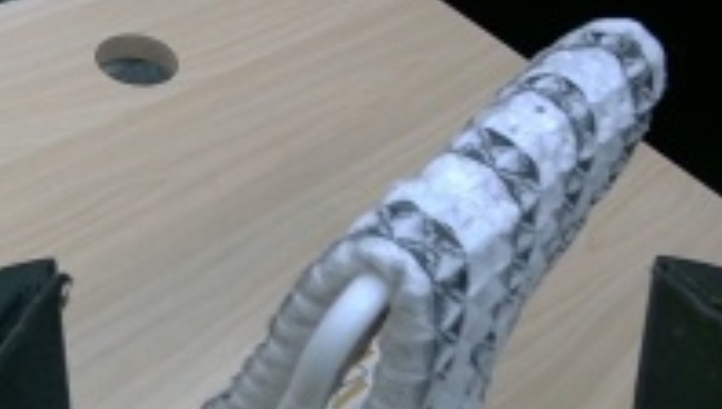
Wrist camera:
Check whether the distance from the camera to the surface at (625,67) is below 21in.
yes
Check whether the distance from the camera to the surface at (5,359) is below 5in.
yes
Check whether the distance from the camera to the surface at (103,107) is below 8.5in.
no
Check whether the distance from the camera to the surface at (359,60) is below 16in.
no
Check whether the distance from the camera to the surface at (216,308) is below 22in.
yes
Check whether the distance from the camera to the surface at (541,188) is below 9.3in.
yes
